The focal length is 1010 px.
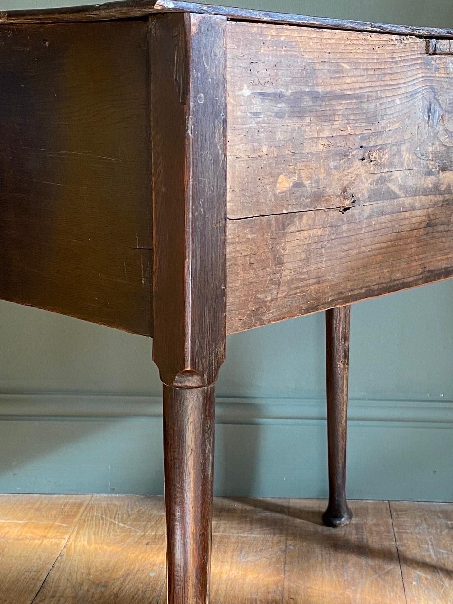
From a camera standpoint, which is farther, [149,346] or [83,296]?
[149,346]

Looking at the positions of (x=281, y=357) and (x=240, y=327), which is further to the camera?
(x=281, y=357)

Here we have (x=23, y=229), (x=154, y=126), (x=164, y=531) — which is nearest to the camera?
(x=154, y=126)

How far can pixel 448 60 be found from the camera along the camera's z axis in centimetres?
105

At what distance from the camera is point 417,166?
104 cm

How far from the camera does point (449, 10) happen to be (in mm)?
1659

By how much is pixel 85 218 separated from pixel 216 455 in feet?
3.19

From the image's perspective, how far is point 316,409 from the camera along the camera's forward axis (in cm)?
178

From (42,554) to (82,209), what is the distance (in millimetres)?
850

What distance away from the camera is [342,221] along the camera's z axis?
963 mm

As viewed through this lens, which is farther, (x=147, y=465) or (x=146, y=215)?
(x=147, y=465)

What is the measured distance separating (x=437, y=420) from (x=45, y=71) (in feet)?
3.54

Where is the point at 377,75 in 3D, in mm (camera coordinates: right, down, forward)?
(143, -215, 965)

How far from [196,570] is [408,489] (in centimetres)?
97

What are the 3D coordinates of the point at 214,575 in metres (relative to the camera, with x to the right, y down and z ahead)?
(-0.02, 0.42, 1.53)

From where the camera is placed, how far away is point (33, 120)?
945 millimetres

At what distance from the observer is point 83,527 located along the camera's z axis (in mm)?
1691

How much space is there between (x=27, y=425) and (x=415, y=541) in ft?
2.33

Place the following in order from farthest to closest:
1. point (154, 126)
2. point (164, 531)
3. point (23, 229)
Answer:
point (164, 531)
point (23, 229)
point (154, 126)

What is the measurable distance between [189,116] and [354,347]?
1028mm

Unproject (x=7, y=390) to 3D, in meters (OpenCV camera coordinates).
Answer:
(-0.39, 0.16, 1.82)

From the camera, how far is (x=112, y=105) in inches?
33.9

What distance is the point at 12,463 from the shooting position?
1825 millimetres
